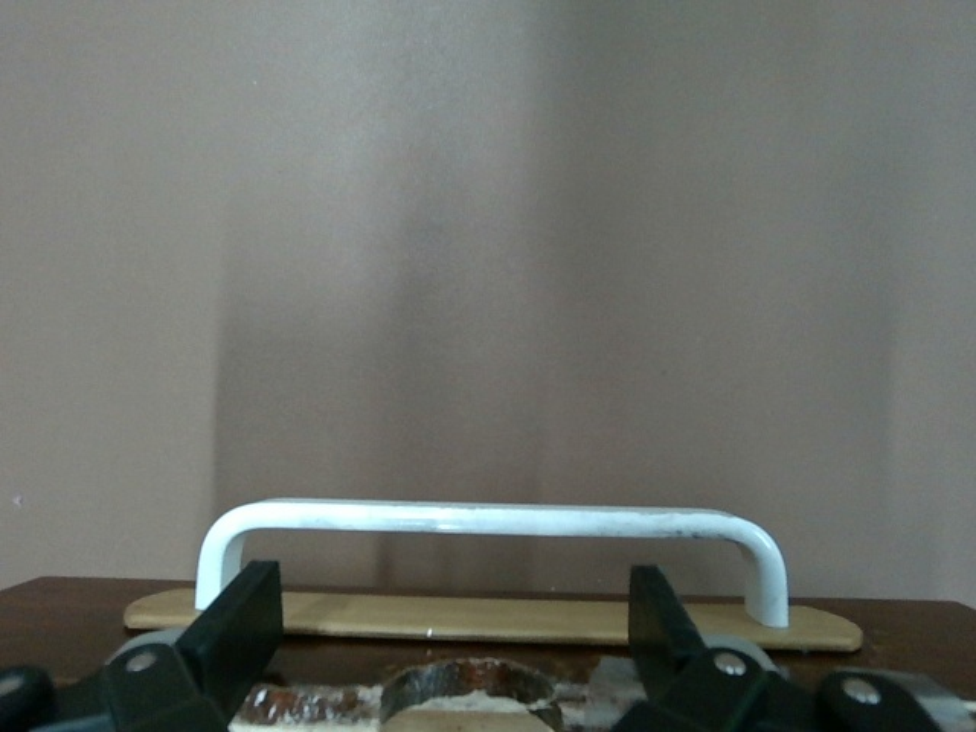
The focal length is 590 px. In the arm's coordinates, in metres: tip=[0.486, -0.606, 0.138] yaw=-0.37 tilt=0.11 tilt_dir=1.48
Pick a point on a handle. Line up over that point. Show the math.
Handle: at (488, 519)
Spot straight below the gripper: (483, 497)
Gap right in the picture ≈ 0.009 m
Gap up in the picture ≈ 0.018 m, after correcting for the viewing angle (in raw pixels, the point is below the landing spot)
Picture right, in the arm's axes = (cos(yaw), sin(yaw)) = (cos(-0.37), sin(-0.37)) = (0.932, -0.362)
Picture up, in the arm's axes = (-sin(yaw), cos(yaw)) = (0.362, 0.932)
Move = gap right × picture right + gap up × picture up = 0.009 × (0.932, -0.362) + 0.018 × (0.362, 0.932) = (0.015, 0.014) m
Goal = tip + move = (0.486, -0.606) + (0.015, 0.014) = (0.501, -0.592) m
Distance to move = √(0.015² + 0.014²) = 0.021 m
Lined up to begin with (within 0.02 m)? 0.021 ≥ 0.02, so no
